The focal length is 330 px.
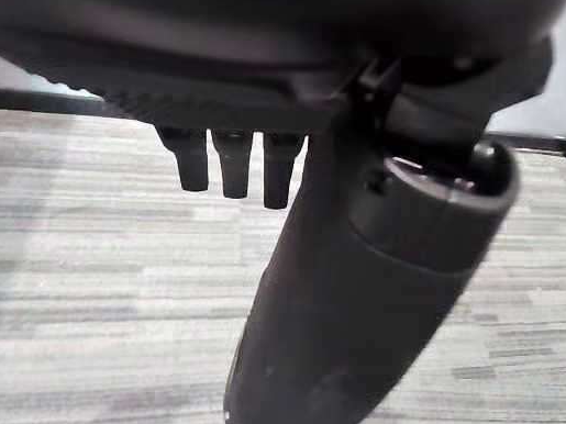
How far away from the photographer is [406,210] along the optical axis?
0.07 meters

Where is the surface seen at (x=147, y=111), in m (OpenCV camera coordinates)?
(-0.027, -0.020, 0.066)

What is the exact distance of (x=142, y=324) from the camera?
588mm

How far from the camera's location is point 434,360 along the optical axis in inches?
26.07

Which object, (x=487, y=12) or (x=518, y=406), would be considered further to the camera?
(x=518, y=406)

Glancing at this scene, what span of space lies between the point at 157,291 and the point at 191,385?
0.613ft

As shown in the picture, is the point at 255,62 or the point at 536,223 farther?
the point at 536,223

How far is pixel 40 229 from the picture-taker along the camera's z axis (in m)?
0.66

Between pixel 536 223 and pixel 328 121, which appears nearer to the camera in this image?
pixel 328 121

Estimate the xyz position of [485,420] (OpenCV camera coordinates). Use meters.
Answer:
(0.386, 0.397, 0.612)

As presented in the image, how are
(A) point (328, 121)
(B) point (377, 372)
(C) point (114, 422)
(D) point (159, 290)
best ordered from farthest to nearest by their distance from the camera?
(D) point (159, 290) > (C) point (114, 422) > (B) point (377, 372) > (A) point (328, 121)

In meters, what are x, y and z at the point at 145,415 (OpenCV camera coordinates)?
(-0.217, 0.323, 0.504)

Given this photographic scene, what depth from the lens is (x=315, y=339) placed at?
9.5cm

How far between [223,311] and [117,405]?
0.742ft

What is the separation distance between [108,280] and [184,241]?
0.17 metres

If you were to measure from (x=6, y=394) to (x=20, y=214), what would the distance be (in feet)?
1.16

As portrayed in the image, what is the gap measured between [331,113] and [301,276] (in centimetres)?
4.5

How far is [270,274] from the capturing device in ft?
0.37

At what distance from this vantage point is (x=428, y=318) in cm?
8.3

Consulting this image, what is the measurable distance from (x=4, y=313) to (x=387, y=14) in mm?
733

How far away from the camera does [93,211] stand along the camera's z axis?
28.10 inches

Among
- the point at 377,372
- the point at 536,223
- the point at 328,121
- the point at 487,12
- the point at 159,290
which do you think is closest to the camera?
the point at 487,12

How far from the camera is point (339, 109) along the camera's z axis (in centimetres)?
6.9
